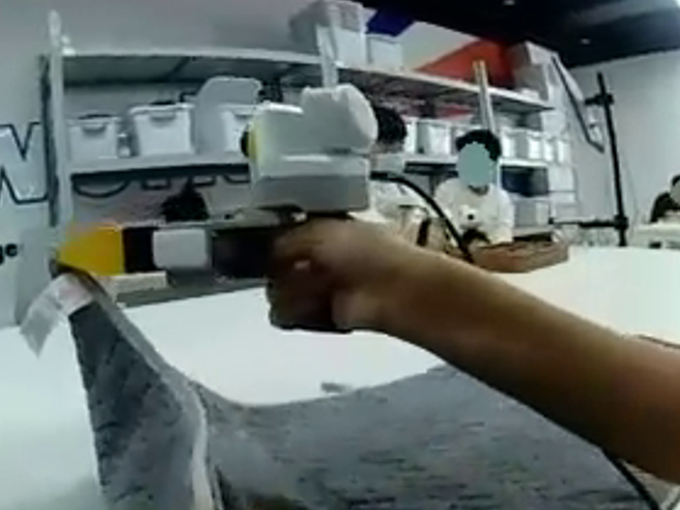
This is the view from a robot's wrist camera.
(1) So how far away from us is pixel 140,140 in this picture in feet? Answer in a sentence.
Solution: I'd say 7.4 feet.
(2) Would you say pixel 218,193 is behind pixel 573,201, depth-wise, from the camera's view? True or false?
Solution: False
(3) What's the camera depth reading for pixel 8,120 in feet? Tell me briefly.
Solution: Approximately 7.7 feet.
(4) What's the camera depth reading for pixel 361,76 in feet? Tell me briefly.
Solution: About 10.7 feet from the camera.
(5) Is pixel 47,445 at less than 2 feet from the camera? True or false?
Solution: True
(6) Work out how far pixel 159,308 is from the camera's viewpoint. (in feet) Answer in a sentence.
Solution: It's roughly 3.8 feet from the lens.
